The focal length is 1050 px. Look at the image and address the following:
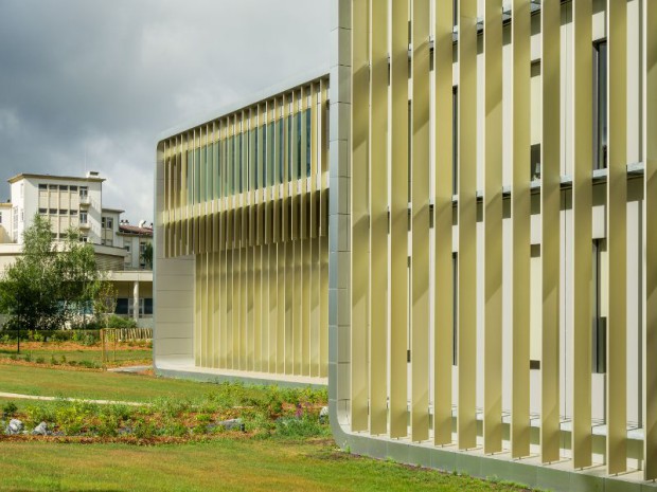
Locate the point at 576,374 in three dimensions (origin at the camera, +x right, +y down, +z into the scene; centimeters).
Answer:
(296, 153, 1247)

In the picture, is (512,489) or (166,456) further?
(166,456)

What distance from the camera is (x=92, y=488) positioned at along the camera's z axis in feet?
39.1

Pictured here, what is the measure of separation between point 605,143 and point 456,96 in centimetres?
463

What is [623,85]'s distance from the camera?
40.6 ft

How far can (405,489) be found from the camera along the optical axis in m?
12.7

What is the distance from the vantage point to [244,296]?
35.1 m

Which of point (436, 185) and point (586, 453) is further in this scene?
point (436, 185)

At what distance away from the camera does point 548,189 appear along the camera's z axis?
13172 mm

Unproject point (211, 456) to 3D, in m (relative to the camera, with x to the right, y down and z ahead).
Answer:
(-1.71, 3.09, 15.34)

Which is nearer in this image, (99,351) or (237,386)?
(237,386)

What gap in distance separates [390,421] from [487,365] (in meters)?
2.18

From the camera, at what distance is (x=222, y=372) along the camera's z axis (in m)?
34.3

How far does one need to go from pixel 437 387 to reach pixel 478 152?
179 inches

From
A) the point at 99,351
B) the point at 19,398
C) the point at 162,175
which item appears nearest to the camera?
the point at 19,398

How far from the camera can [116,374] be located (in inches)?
1433

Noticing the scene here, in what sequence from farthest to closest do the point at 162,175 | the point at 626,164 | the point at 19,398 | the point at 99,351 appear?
the point at 99,351 → the point at 162,175 → the point at 19,398 → the point at 626,164

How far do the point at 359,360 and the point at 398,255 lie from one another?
189 cm

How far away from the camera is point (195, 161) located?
37625 millimetres

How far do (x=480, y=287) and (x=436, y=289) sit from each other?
6.25 feet

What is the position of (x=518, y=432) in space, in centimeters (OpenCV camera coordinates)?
(243, 238, 1338)

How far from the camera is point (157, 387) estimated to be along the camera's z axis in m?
30.1

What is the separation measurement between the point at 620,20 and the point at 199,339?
1068 inches
